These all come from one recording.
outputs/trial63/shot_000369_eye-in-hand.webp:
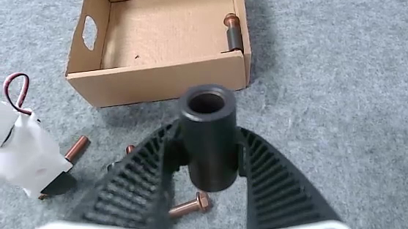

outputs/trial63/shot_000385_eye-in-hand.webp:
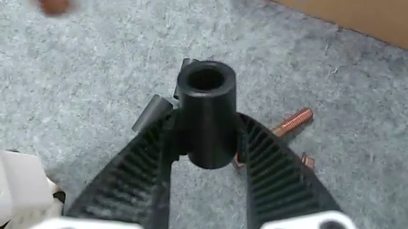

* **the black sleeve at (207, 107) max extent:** 4.2 centimetres
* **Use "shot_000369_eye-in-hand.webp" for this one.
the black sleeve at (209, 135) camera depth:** 11.5 centimetres
